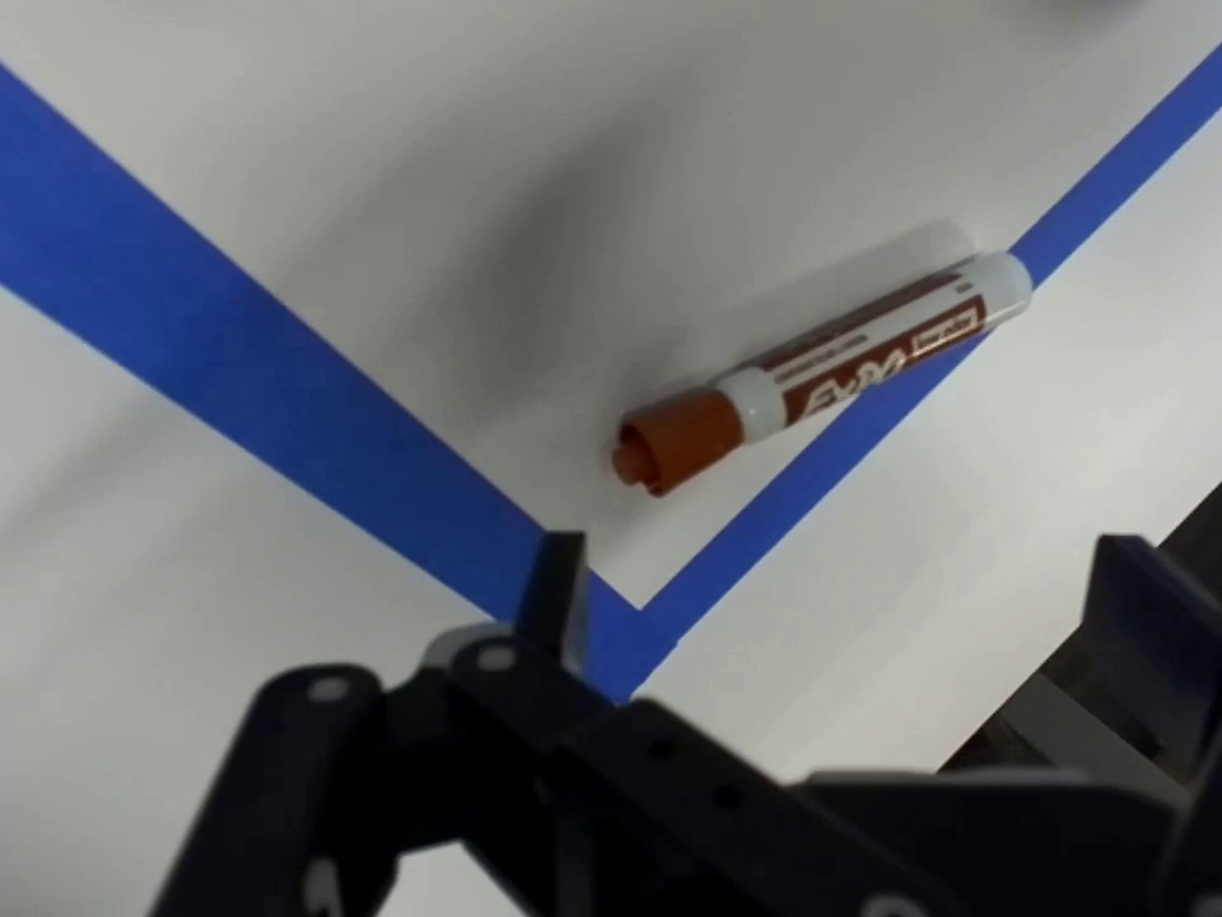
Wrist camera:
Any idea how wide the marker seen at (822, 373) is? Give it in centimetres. 1.8
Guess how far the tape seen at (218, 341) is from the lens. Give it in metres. 0.151
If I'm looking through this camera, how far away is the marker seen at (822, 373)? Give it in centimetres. 21.8
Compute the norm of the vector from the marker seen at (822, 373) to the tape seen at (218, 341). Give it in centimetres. 12.9
